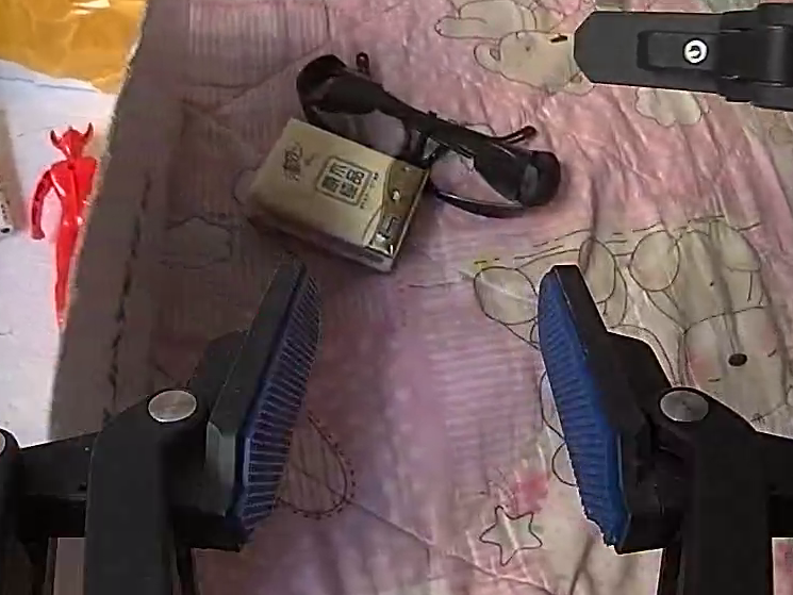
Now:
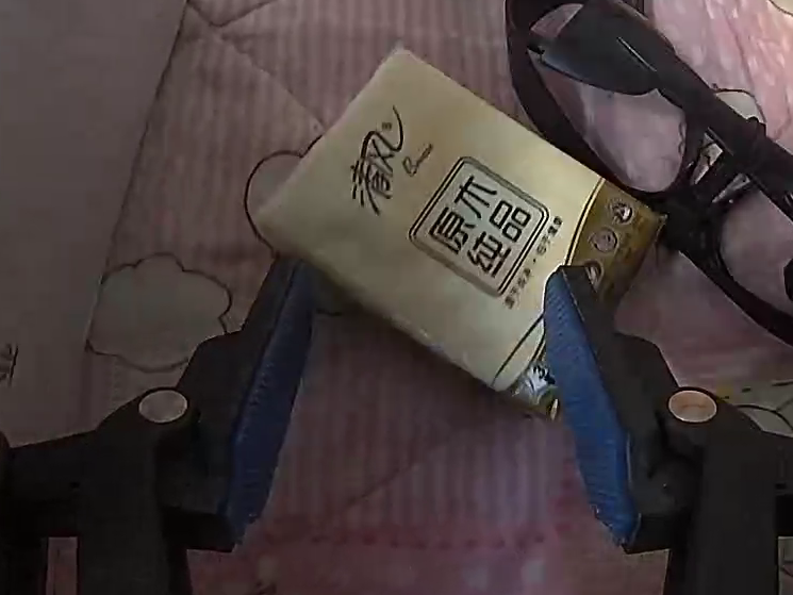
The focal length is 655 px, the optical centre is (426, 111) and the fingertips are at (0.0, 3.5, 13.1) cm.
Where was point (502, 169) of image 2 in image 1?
[349, 158]
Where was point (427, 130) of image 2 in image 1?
[313, 148]
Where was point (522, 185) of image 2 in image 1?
[358, 163]
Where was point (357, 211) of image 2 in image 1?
[287, 183]
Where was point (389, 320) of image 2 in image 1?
[306, 224]
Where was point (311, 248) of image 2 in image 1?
[266, 201]
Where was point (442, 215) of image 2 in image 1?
[325, 178]
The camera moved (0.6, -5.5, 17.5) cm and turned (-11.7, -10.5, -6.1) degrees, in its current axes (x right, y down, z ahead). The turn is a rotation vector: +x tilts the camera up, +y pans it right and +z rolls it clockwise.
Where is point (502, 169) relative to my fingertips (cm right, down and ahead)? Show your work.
In image 1: (349, 158)
Lens distortion: small
Corrected for the turn = (349, 158) rotated by (11.7, 10.5, 6.1) degrees = (472, 22)
Parallax in y = 22 - 169 = -147 px
Pixels from centre = 22 - 111 = -89 px
Depth = (focal length * move down - pixels from centre * move ahead) / parallax = (655 * (-5.5) - (-89) * 17.5) / (-147) = (-3602.5 - (-1557.5)) / (-147) = -2045 / (-147) = 13.9 cm
Right of the camera = (x - centre x) * depth / focal length = (502 - 426) * 13.9 / 655 = 1.6 cm
Down from the camera = (y - centre y) * depth / focal length = (169 - 111) * 13.9 / 655 = 1.2 cm
Offset = (right, down, depth) - fingertips = (1.6, 1.2, 13.9) - (0.0, 3.5, 13.1) = (1.6, -2.3, 0.8) cm
Between the fingers? no
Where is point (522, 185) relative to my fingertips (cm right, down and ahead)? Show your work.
In image 1: (358, 163)
Lens distortion: small
Corrected for the turn = (358, 163) rotated by (11.7, 10.5, 6.1) degrees = (481, 27)
Parallax in y = 27 - 185 = -158 px
Pixels from centre = 27 - 111 = -84 px
Depth = (focal length * move down - pixels from centre * move ahead) / parallax = (655 * (-5.5) - (-84) * 17.5) / (-158) = (-3602.5 - (-1470)) / (-158) = -2132.5 / (-158) = 13.5 cm
Right of the camera = (x - centre x) * depth / focal length = (522 - 426) * 13.5 / 655 = 2.0 cm
Down from the camera = (y - centre y) * depth / focal length = (185 - 111) * 13.5 / 655 = 1.5 cm
Offset = (right, down, depth) - fingertips = (2.0, 1.5, 13.5) - (0.0, 3.5, 13.1) = (2.0, -2.0, 0.4) cm
Between the fingers? maybe
